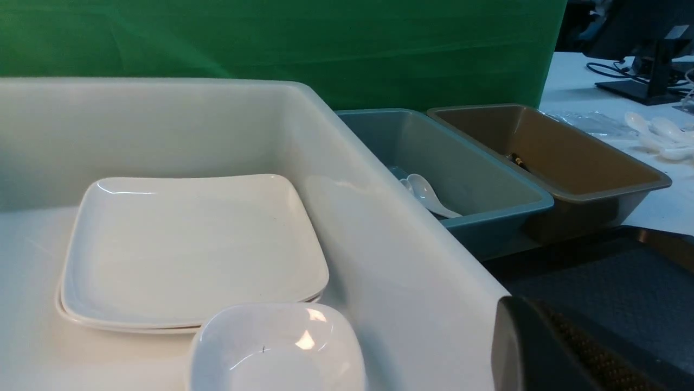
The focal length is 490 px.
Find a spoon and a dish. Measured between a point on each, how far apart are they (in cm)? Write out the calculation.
Spoon: at (418, 182), depth ≈ 69.0 cm
Dish: at (268, 346), depth ≈ 39.0 cm
Difference in the image plane ≈ 21.5 cm
Depth difference = 69.0 − 39.0 = 30.0 cm
Distance = √(difference in the image plane² + depth difference²) = √(21.5² + 30.0²) = 36.9 cm
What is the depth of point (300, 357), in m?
0.390
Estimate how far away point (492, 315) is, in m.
0.304
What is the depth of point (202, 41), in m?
0.584
